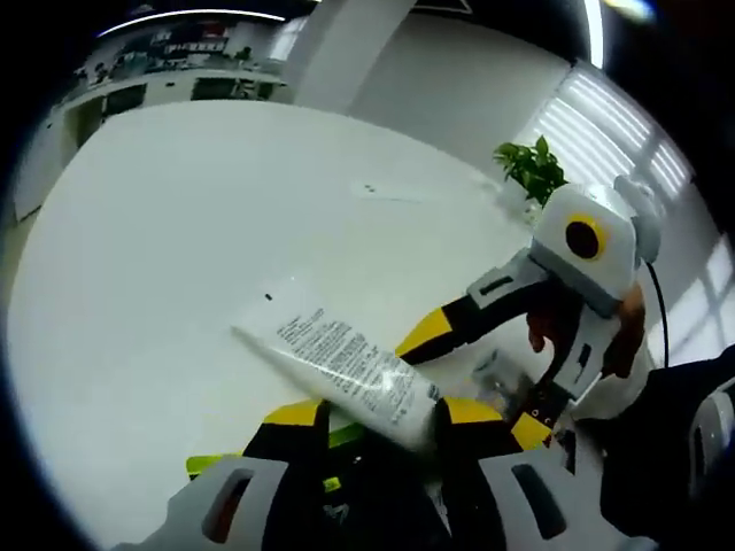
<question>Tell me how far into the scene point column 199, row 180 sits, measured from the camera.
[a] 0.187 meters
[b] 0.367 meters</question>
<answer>a</answer>
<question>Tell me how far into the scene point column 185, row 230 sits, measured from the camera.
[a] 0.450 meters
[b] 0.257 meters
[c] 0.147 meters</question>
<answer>c</answer>
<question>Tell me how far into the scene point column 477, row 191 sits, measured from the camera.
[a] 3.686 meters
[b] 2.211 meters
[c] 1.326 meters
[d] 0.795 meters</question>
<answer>d</answer>
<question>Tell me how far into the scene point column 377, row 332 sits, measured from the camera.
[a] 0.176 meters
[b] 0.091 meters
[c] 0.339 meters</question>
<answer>a</answer>
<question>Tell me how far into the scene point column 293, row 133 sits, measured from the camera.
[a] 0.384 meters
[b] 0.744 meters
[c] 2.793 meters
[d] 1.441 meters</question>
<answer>a</answer>
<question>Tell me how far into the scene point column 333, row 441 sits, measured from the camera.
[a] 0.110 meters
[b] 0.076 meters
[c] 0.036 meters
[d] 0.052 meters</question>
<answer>a</answer>
